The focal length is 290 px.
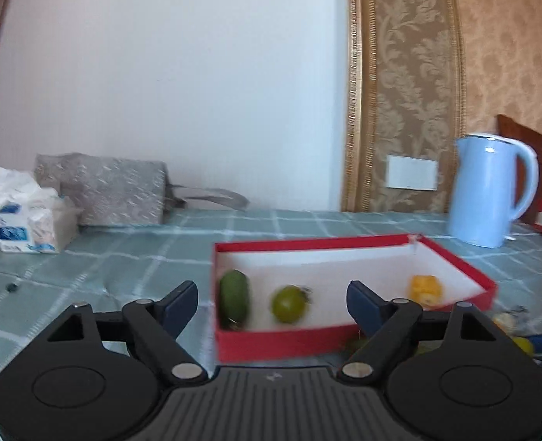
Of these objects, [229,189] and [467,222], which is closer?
[467,222]

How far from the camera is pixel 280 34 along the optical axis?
71.0cm

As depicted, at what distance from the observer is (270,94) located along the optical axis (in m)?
0.758

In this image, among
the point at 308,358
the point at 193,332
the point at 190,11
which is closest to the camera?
the point at 308,358

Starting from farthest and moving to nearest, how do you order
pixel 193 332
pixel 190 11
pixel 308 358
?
pixel 190 11
pixel 193 332
pixel 308 358

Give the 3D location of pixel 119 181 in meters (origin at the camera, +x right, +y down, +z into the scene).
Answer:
(-0.278, -0.070, 0.481)

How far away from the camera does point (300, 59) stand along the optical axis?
73.7 cm

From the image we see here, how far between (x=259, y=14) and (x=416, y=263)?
763mm

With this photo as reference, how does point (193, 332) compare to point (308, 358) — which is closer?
point (308, 358)

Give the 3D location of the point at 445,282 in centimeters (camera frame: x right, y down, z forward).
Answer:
(23.7, 8.5, 33.9)

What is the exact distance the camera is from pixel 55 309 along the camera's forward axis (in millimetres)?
239

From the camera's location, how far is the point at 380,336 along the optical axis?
0.075 metres

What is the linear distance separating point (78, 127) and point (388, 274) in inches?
35.35

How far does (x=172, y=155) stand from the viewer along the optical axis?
77.5 centimetres

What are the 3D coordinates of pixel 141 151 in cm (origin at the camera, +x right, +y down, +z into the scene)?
(-37.1, -19.7, 76.1)

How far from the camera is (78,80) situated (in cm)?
67.4

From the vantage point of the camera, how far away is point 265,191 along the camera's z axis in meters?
0.830

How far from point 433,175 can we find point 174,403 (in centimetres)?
89.8

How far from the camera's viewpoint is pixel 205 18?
0.674 meters

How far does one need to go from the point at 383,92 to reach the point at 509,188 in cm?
41.5

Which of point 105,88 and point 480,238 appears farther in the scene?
point 105,88

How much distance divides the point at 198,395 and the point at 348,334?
0.626 ft

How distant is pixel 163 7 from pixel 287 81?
450 millimetres
